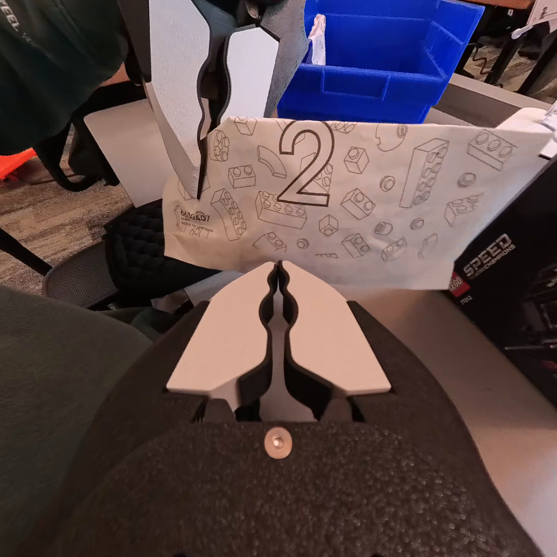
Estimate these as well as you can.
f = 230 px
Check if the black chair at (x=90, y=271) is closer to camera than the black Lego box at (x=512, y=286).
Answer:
no
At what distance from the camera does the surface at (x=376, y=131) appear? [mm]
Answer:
102
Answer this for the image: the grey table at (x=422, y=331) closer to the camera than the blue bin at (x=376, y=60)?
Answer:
yes
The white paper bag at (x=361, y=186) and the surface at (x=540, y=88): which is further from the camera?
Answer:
surface at (x=540, y=88)
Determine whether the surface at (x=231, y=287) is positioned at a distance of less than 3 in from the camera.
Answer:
no
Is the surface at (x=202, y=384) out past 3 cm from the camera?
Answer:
yes
